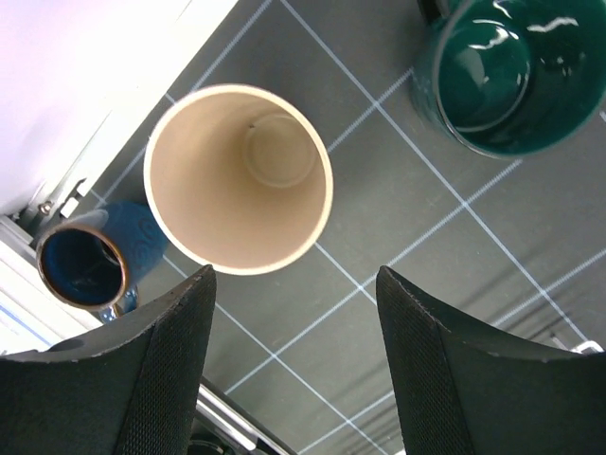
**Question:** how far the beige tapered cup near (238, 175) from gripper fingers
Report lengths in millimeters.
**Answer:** 143 mm

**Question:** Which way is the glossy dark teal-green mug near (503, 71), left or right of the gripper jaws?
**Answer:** right

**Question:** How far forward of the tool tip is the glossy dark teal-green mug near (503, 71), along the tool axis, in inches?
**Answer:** 6.3 in

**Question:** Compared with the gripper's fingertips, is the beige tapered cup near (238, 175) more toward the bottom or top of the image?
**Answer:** top

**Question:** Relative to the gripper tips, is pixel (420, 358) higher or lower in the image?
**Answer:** lower

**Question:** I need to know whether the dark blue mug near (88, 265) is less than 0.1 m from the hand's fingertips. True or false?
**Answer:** false

